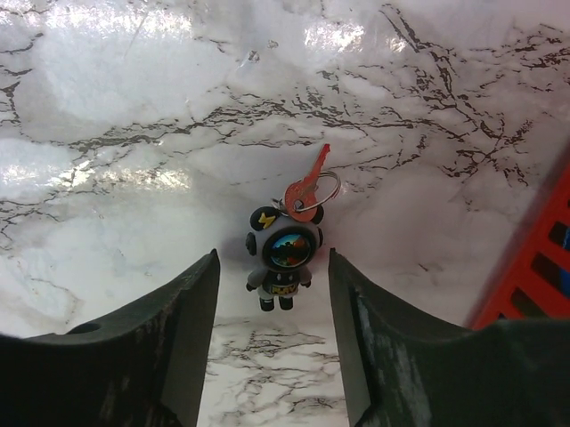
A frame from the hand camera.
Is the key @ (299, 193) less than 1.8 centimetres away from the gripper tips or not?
No
